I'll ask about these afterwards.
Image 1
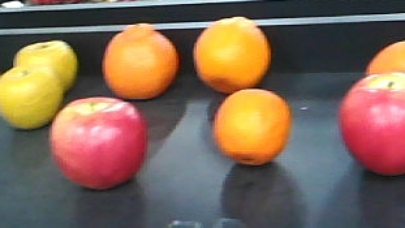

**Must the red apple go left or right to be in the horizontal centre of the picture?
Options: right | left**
right

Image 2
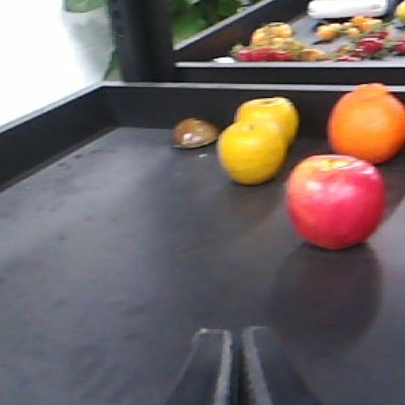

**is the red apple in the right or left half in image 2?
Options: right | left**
right

